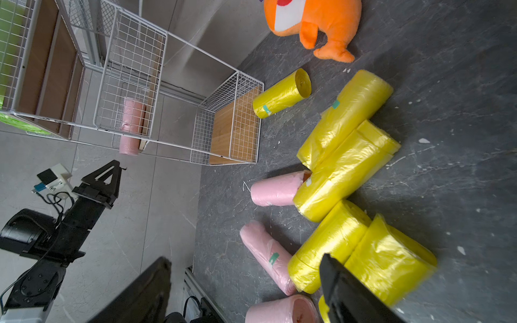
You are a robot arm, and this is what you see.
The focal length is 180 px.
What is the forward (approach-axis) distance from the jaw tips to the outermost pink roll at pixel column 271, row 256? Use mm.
150 millimetres
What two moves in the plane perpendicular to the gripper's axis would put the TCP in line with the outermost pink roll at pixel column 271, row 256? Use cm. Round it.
right: 4 centimetres, then down: 19 centimetres
